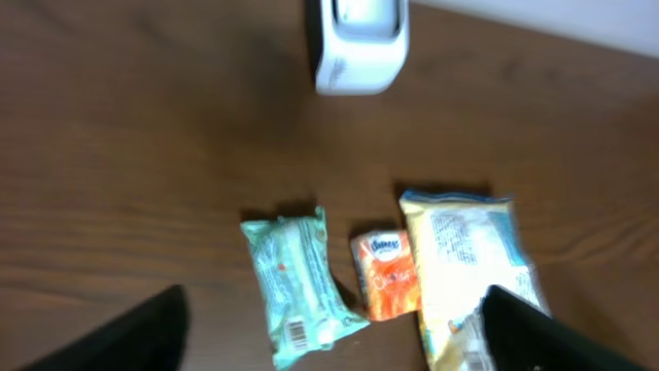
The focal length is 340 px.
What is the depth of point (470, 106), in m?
0.42
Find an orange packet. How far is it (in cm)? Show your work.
Pixel: (381, 247)
Edges: (377, 232), (396, 315)
Span in pixels = sqrt((396 - 377)^2 + (315 - 232)^2) = 85 px
Physical span ≈ 7.6 cm
Depth = focal length * physical span / span in pixels = 340 * 7.6 / 85 = 30.4 cm
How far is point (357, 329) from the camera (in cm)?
29.0
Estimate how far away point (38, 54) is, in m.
0.28
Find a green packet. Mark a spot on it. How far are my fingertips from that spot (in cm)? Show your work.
Where the fingertips would meet: pixel (328, 304), depth ≈ 9.5 cm
Green packet: pixel (312, 319), depth ≈ 27.1 cm
Forward = object depth - fingertip depth = 27.1 - 9.5 = 17.6 cm
Right of the fingertips ≈ -1.5 cm
Down from the fingertips ≈ 7.5 cm
Total distance = sqrt(forward^2 + right^2 + down^2) = sqrt(17.6^2 + (-1.5)^2 + 7.5^2) = 19.2 cm
